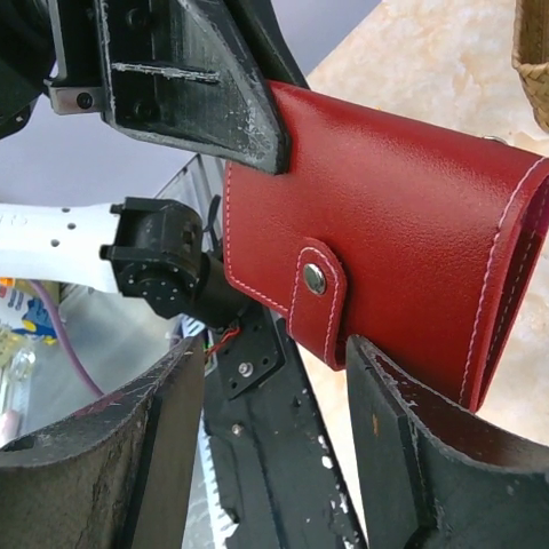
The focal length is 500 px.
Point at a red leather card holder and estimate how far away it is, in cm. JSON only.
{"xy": [384, 239], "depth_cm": 12.3}
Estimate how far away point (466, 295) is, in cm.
11.1
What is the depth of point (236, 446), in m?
0.431
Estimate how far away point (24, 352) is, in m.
0.811
